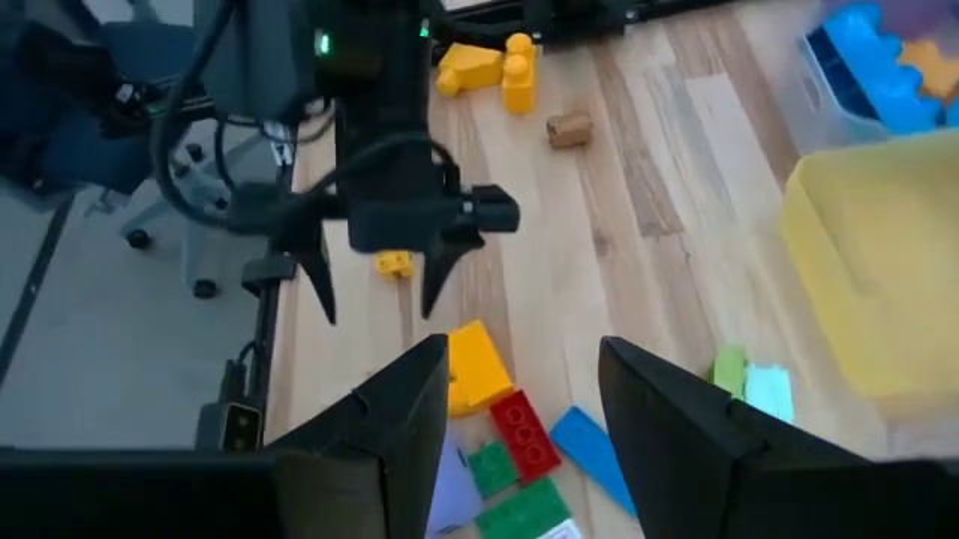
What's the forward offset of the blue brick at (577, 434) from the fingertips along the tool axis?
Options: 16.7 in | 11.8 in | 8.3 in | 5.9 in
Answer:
8.3 in
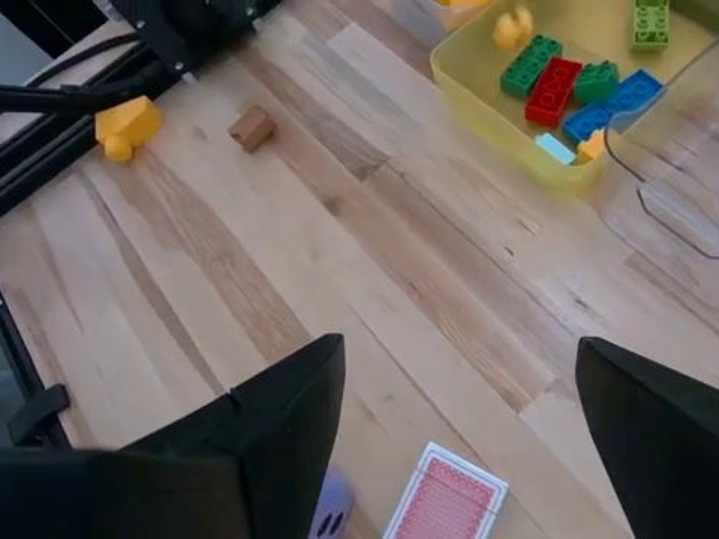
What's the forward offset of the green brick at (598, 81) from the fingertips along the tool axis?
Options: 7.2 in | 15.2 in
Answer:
15.2 in
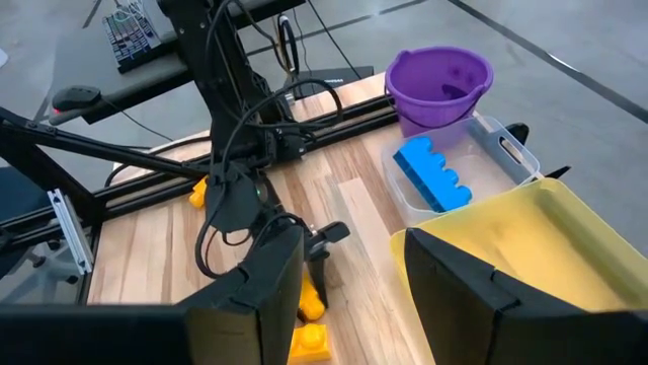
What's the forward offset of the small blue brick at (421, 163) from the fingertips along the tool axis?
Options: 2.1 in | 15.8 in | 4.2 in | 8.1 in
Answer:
15.8 in
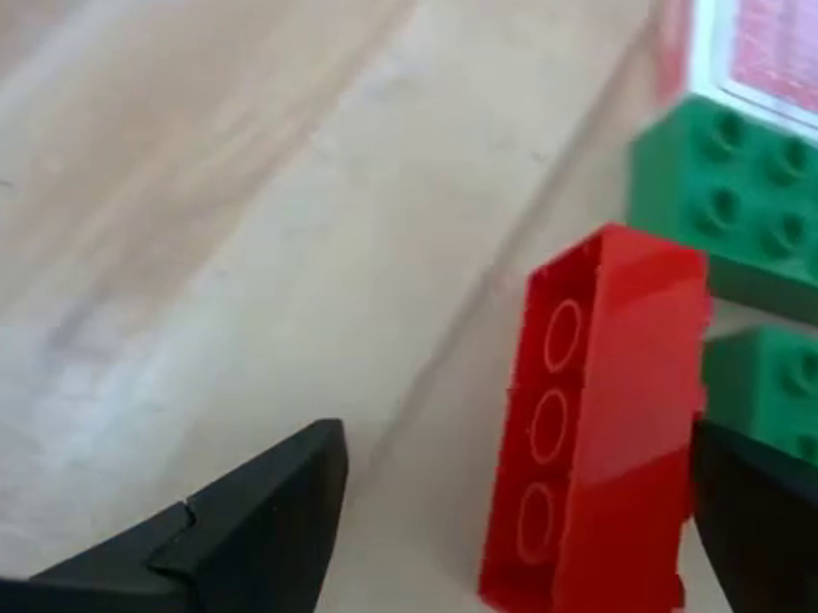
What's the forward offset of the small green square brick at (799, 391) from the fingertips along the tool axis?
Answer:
0.5 in
